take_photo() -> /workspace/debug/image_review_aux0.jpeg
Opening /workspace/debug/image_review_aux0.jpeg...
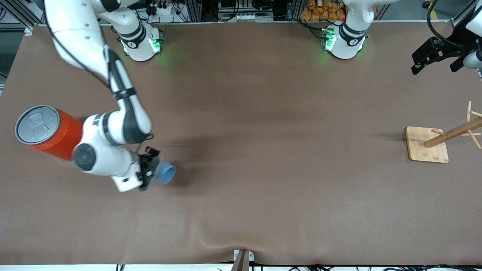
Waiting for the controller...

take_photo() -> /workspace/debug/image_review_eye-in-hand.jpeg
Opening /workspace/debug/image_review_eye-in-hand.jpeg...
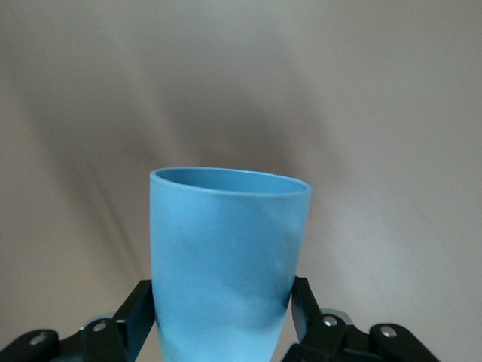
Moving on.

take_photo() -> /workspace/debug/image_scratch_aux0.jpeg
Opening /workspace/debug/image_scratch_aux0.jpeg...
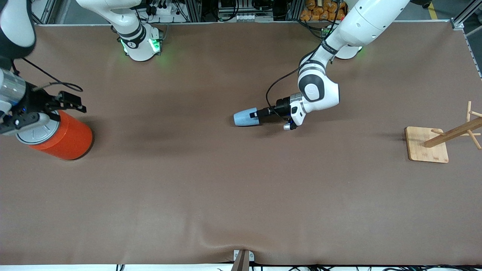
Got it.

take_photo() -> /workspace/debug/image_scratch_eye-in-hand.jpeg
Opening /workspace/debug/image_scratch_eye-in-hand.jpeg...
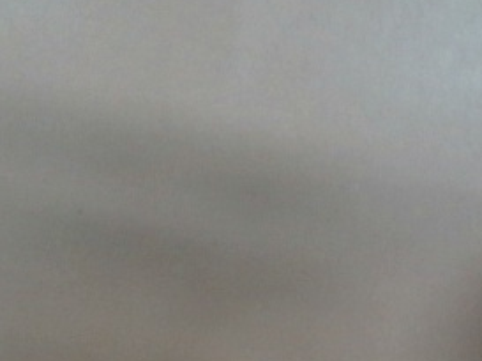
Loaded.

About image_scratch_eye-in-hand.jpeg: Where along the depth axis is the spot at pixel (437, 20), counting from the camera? 47.0 cm
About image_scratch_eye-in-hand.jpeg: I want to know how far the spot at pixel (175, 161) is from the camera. 51.7 cm
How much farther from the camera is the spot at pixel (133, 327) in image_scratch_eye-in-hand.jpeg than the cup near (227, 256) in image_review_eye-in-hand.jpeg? 42.3 cm
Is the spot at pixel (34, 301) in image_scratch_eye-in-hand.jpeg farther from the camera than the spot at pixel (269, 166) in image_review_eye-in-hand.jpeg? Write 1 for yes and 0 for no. 1
